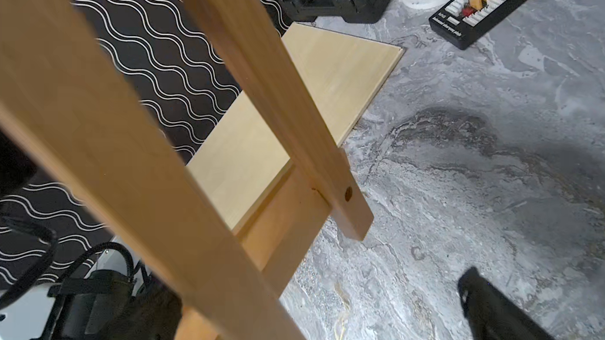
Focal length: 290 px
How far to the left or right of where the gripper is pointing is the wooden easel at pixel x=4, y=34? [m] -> 0.061 meters to the left.
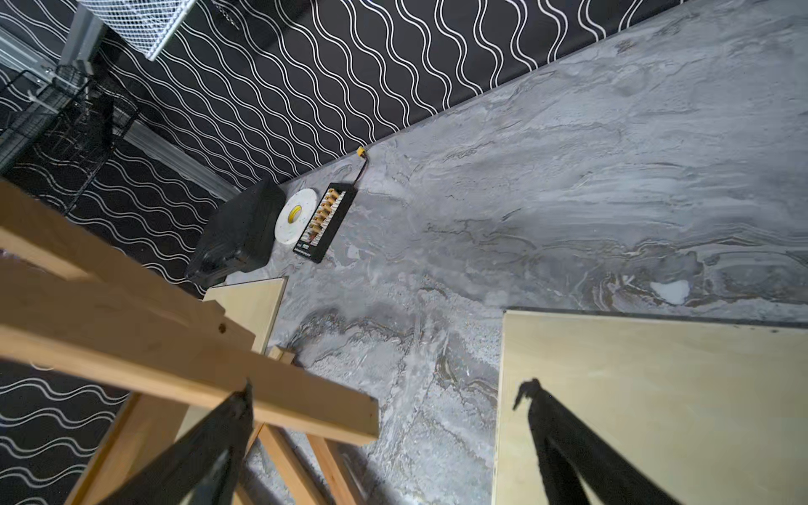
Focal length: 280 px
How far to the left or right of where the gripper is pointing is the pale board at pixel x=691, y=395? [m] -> 0.199 meters to the right.
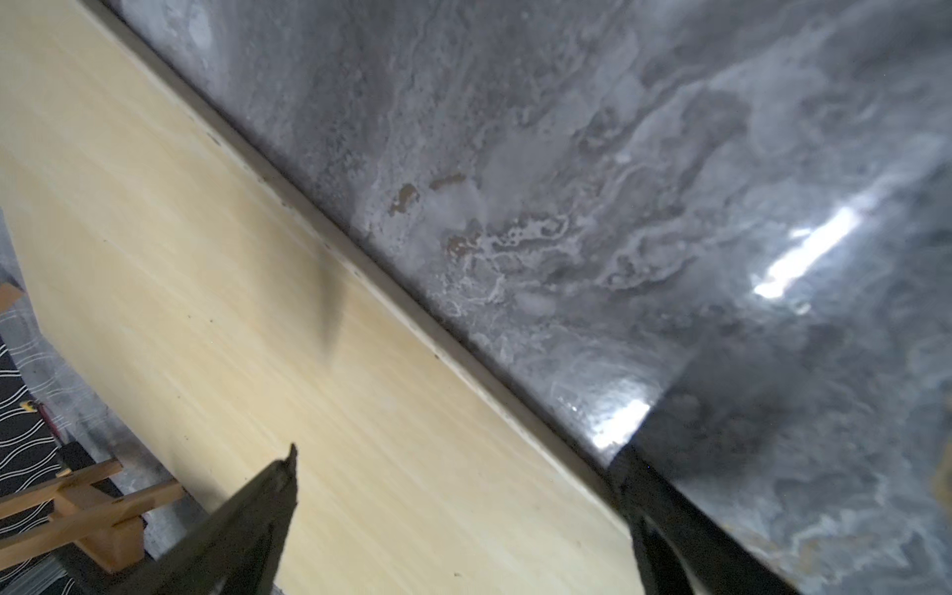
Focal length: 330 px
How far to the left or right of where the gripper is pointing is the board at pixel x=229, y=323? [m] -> 0.104 meters to the left.
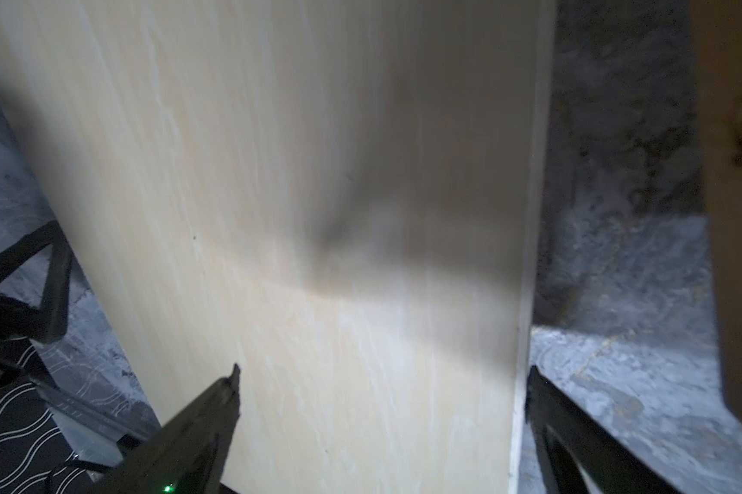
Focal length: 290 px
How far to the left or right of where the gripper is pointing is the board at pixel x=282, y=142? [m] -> 0.035 meters to the left.
